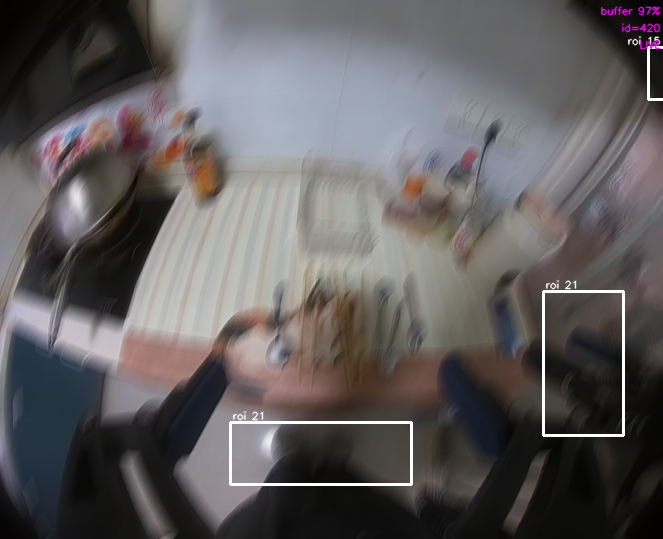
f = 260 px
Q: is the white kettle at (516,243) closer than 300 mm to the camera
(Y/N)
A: N
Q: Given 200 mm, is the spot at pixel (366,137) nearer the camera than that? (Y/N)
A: N
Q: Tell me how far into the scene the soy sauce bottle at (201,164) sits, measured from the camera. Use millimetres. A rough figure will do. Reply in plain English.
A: Looks like 484 mm.
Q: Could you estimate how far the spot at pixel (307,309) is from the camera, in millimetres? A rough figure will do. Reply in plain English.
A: It's 480 mm away.
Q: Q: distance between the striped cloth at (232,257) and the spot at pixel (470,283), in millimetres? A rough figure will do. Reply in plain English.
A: Looks like 562 mm.
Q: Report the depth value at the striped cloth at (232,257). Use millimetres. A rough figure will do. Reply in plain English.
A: It's about 514 mm away.
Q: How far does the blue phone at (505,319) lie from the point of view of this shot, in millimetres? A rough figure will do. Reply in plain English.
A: Its depth is about 517 mm.
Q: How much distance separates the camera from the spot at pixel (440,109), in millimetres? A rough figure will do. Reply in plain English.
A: The spot at pixel (440,109) sits about 461 mm away.
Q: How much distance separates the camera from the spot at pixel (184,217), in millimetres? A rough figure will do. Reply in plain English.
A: About 551 mm from the camera.
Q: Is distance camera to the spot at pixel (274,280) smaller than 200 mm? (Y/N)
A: N
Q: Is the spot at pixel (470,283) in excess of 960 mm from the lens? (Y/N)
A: N
